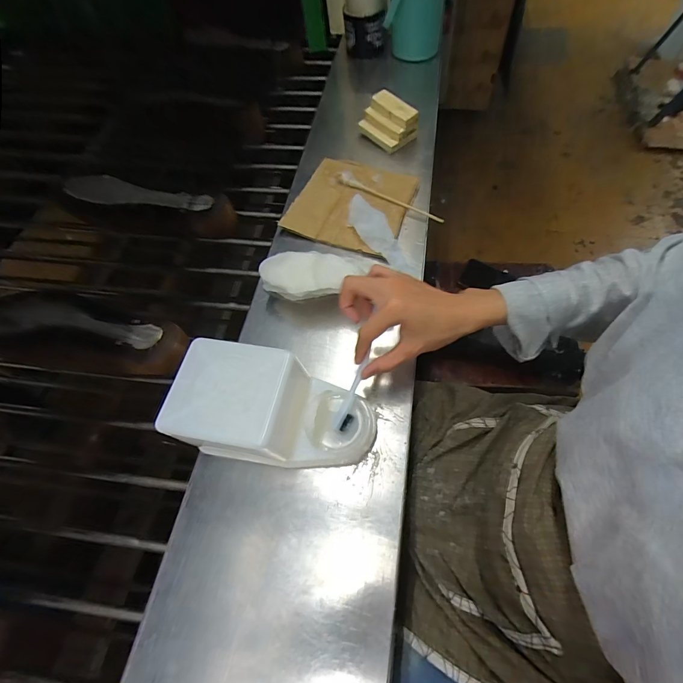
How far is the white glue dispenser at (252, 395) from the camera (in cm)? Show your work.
Opposite edges: (165, 396), (376, 431)
True size ~ 22.2 cm
Size in pixels = sqrt((376 - 165)**2 + (431 - 396)**2) = 214 px
Focal length ~ 350 px
Depth = focal length * true size / size in pixels = 350 * 22.2 / 214 = 36.3 cm
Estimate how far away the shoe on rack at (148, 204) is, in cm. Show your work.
Opposite edges: (60, 194), (237, 223)
True size ~ 30.0 cm
Size in pixels = sqrt((237 - 60)**2 + (223 - 194)**2) = 179 px
Depth = focal length * true size / size in pixels = 350 * 30.0 / 179 = 58.7 cm
